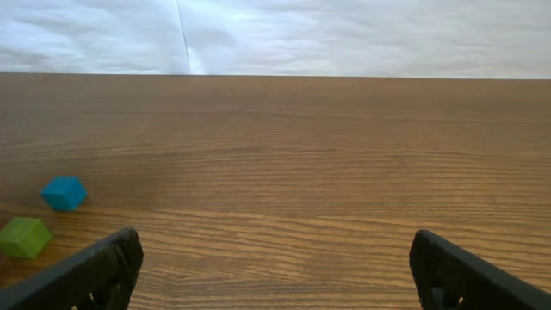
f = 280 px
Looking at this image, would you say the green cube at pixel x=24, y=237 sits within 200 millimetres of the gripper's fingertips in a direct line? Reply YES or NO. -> NO
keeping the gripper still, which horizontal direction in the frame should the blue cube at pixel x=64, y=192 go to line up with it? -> right
